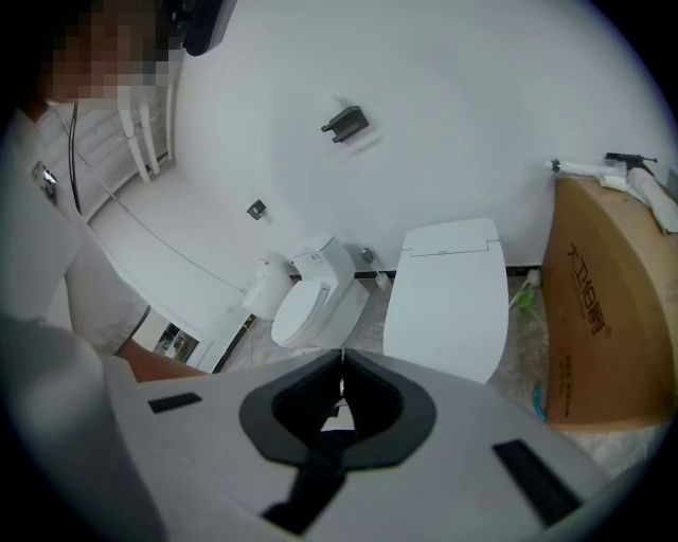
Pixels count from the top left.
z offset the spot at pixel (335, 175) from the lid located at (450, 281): 0.338 metres
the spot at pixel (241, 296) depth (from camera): 2.158 metres
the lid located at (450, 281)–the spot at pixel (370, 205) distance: 0.613 metres
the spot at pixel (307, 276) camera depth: 1.175 metres
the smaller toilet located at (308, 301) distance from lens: 0.927 metres
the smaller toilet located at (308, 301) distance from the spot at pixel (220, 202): 1.821 metres
